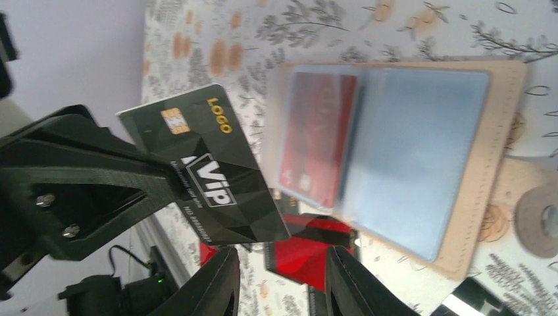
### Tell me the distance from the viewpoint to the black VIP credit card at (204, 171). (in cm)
Approximately 13.1 cm.

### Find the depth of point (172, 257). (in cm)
Its depth is about 49.6 cm.

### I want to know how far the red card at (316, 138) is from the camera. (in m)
I'd estimate 0.194 m.

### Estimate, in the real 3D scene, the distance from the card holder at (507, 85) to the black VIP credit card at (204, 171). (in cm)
About 14.0 cm.

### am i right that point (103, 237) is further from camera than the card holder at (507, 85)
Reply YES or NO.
YES.

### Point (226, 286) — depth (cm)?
About 7.7 cm.

